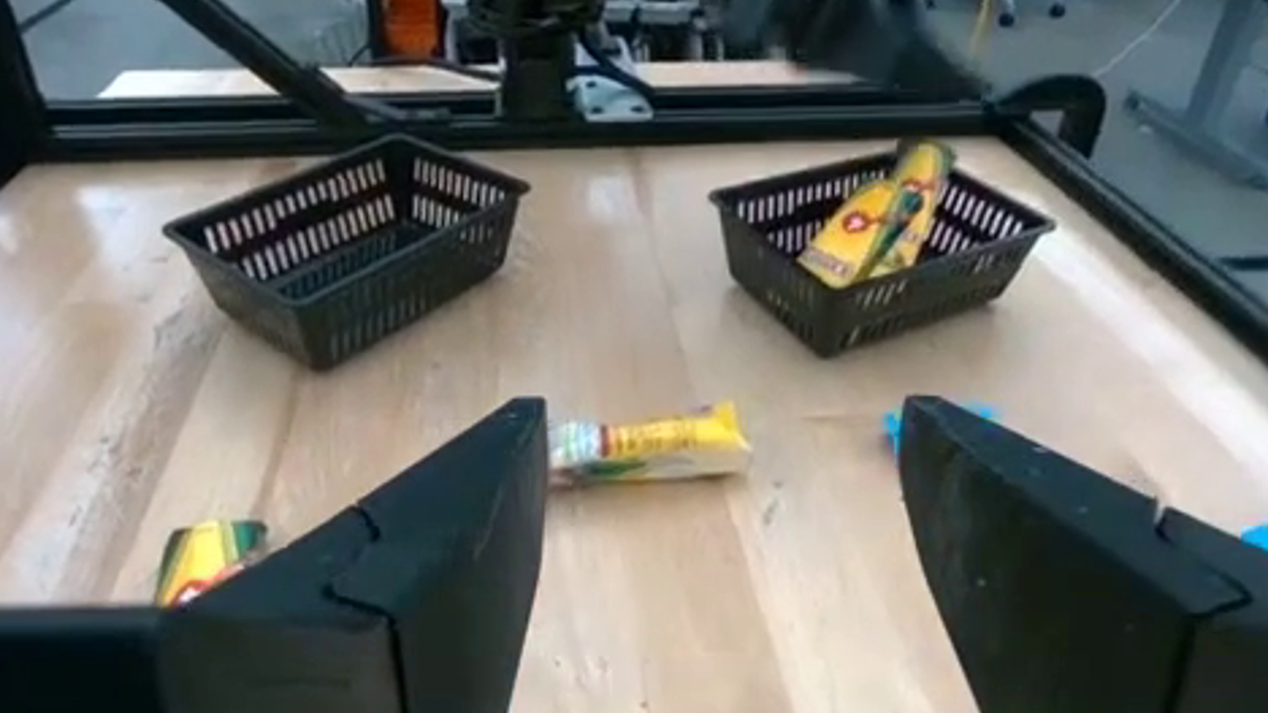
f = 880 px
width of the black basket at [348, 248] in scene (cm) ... 16.8
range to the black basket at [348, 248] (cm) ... 51.4
